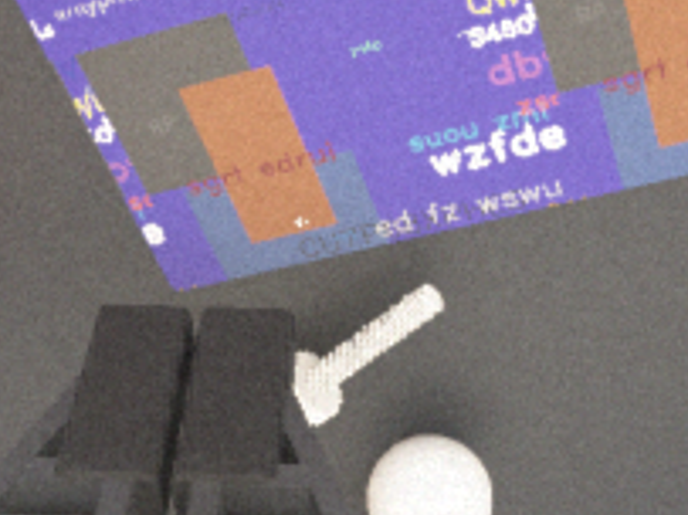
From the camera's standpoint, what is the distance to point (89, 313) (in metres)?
0.253

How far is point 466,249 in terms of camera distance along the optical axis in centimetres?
23.7

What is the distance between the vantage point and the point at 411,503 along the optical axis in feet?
0.824

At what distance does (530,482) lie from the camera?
278mm

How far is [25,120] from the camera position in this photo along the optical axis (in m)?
0.224

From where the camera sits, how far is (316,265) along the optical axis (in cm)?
24.2

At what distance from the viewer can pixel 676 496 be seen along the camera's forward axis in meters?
0.278
